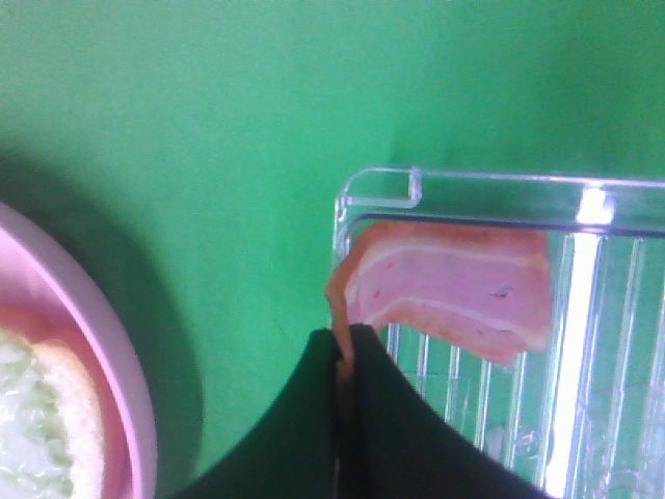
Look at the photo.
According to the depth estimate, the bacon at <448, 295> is 6.8 inches from the camera.
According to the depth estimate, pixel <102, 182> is 7.7 inches from the camera.
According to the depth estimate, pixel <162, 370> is 8.0 inches from the camera.
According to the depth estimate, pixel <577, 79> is 6.6 inches from the camera.
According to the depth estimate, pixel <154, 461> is 7.3 inches from the camera.
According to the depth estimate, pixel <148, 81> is 7.3 inches from the camera.
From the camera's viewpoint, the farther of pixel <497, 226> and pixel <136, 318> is pixel <136, 318>.
